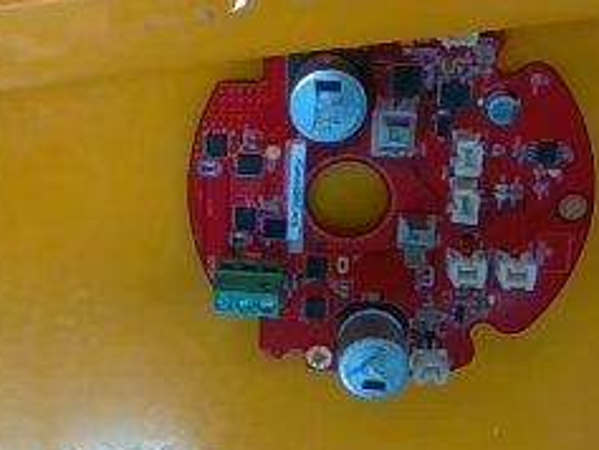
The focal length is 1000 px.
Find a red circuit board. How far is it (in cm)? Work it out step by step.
Pixel: (532, 203)
Edges: (194, 235), (591, 193)
Size in pixels = sqrt((591 - 194)^2 + (235 - 193)^2) = 399 px
Physical size: about 9.1 cm
Distance from the camera = focal length * physical size / size in pixels = 1000 * 9.1 / 399 = 22.8 cm
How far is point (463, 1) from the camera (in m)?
0.16
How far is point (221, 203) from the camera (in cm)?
23.6
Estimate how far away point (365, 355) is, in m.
0.23
